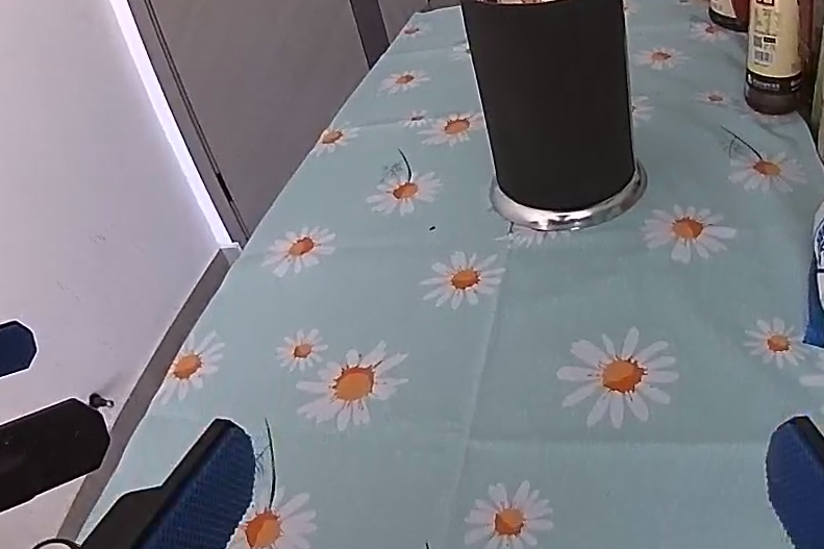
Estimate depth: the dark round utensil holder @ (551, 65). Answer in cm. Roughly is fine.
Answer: about 39 cm
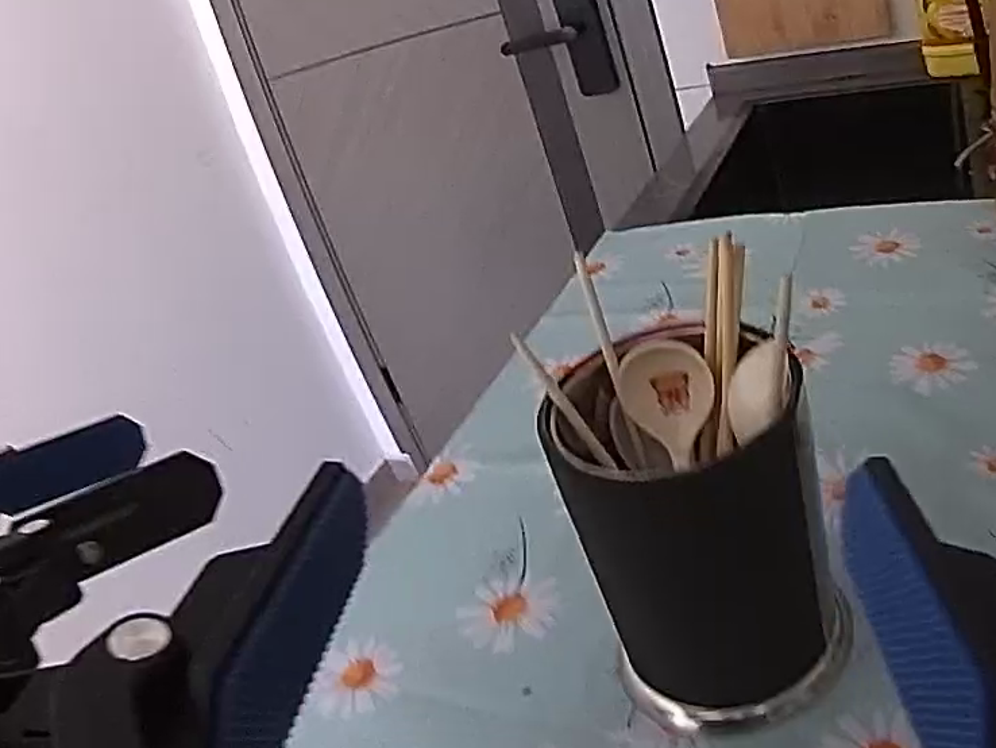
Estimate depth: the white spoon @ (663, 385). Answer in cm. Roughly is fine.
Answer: about 37 cm
